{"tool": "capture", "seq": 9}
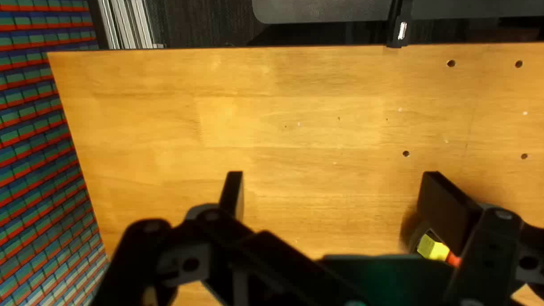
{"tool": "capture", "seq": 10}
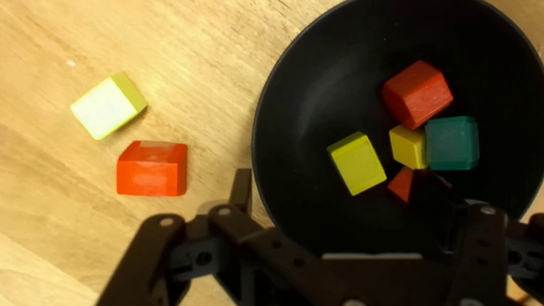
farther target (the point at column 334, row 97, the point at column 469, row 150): The point at column 334, row 97.
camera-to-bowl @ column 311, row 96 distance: 23.2 centimeters.
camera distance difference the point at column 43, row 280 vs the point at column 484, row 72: 5.7 centimeters.
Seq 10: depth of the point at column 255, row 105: 24.3 centimeters.
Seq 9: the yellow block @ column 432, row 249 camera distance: 49.7 centimeters.
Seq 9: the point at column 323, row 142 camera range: 48.1 centimeters.
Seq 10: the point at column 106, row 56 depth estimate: 23.5 centimeters.
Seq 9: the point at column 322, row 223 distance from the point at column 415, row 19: 32.5 centimeters.
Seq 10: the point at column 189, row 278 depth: 11.5 centimeters.
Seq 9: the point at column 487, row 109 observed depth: 43.4 centimeters.
